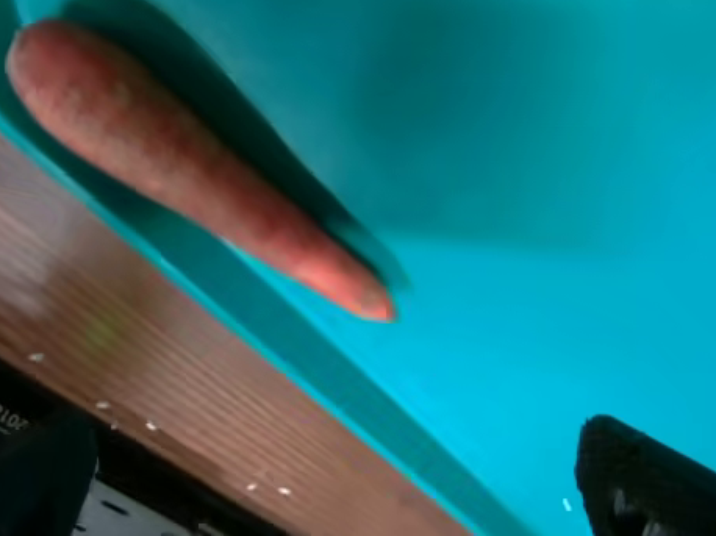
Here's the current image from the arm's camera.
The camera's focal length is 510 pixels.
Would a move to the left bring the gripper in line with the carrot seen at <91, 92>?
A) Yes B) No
A
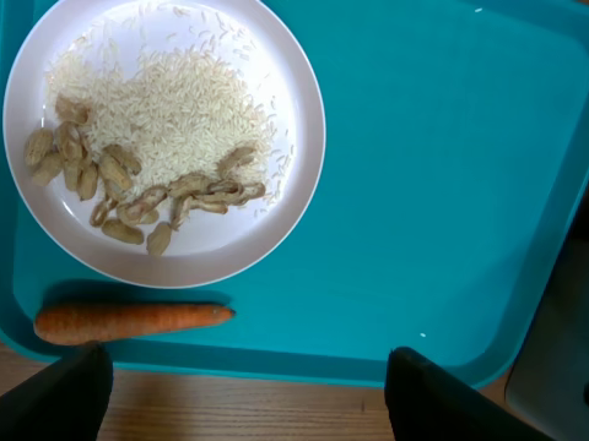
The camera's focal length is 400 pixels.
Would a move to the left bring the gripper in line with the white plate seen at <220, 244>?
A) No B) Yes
B
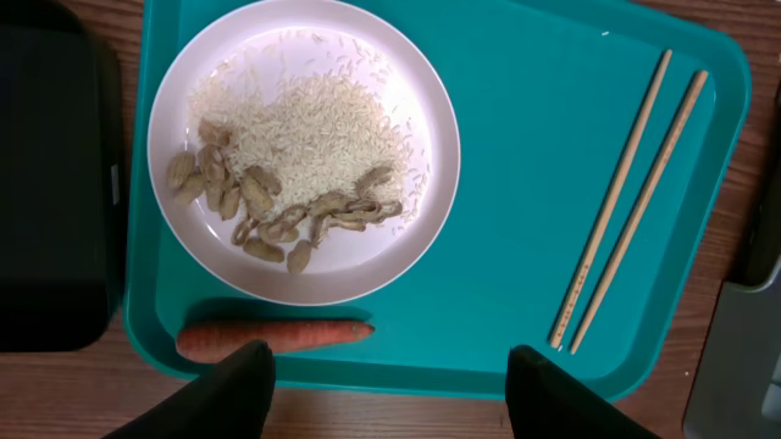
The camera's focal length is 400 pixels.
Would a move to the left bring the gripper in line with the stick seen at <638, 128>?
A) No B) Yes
A
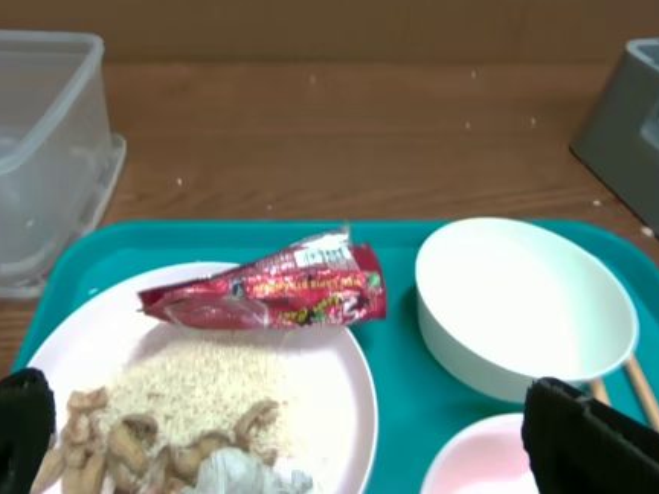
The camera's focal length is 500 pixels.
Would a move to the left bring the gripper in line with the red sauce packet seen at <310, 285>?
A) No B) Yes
A
